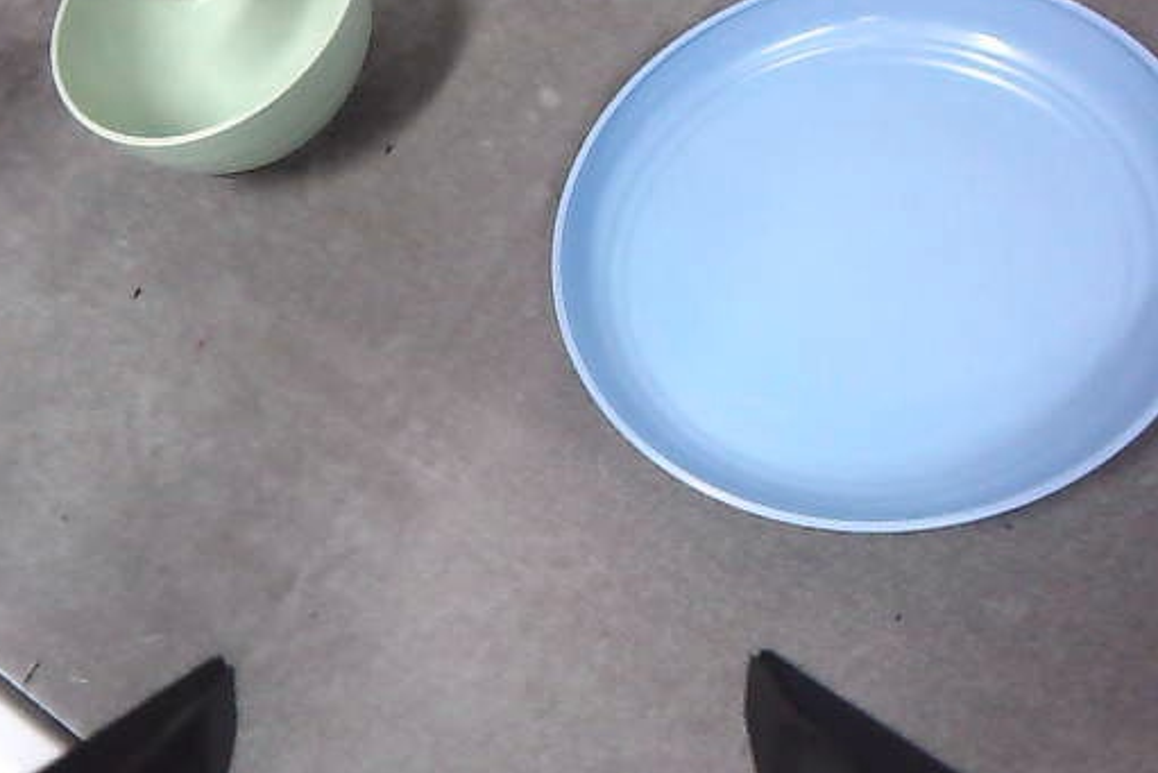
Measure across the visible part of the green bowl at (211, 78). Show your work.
True size ≈ 12.5 cm
Opposite edges: (53, 37), (368, 37)
Apparent size = 368 - 53 = 315 px
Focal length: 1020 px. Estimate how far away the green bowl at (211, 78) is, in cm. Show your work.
Depth = focal length * true size / apparent size = 1020 * 12.5 / 315 = 40.5 cm
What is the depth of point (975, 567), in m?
0.304
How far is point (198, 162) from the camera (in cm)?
38.7
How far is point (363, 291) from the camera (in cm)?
40.0
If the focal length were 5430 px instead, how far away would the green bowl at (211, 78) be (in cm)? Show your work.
Depth = focal length * true size / apparent size = 5430 * 12.5 / 315 = 215.5 cm
